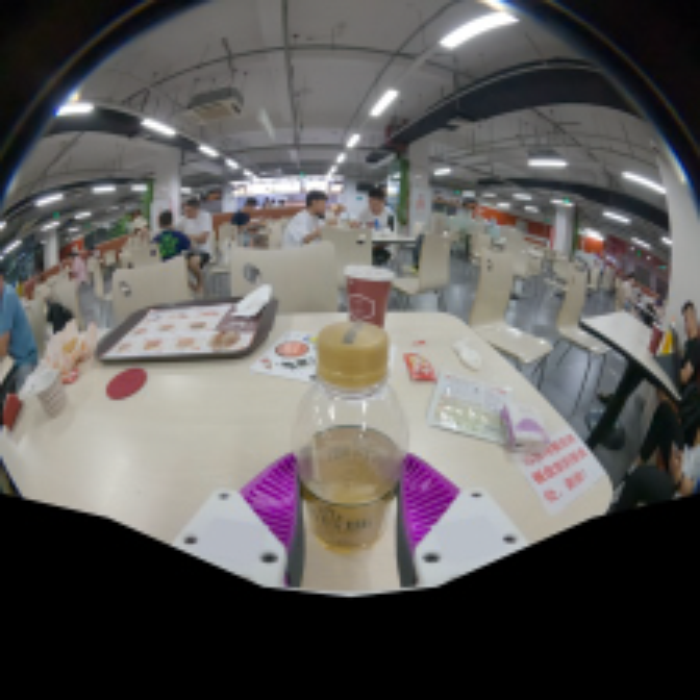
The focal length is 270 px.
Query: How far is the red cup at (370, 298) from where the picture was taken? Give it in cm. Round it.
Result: Around 44cm
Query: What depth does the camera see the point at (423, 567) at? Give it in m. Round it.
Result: Around 0.06m
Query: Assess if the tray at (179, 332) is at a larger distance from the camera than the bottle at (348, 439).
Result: Yes
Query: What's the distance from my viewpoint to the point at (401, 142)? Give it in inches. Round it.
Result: Around 197in
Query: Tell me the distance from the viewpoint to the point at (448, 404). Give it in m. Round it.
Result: Around 0.35m
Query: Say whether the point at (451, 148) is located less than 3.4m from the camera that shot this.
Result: No
